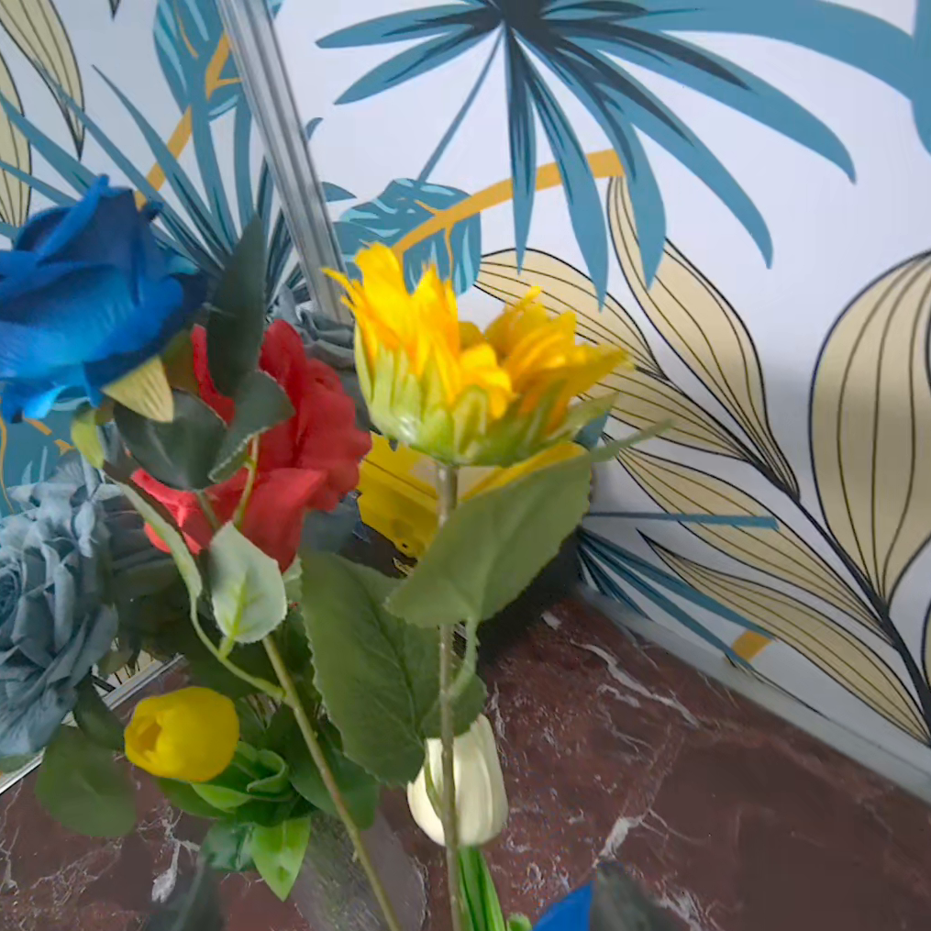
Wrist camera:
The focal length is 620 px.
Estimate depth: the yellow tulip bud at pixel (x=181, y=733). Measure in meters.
Looks like 0.222 meters.
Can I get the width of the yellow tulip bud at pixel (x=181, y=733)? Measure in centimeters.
Approximately 4.1 centimeters.
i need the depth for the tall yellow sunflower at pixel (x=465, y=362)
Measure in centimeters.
Roughly 14.1 centimeters from the viewpoint.
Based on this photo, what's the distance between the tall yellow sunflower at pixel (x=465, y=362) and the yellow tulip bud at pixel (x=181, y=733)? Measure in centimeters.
Estimated: 16.0 centimeters.
